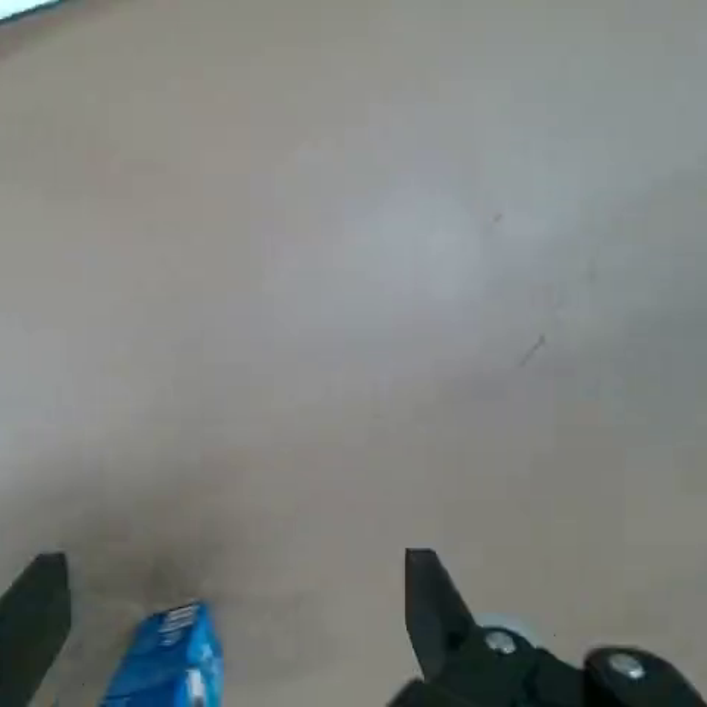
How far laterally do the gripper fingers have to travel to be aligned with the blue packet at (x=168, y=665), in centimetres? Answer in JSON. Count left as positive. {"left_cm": 6.2}
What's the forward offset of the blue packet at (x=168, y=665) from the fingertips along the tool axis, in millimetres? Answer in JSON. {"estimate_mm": 203}
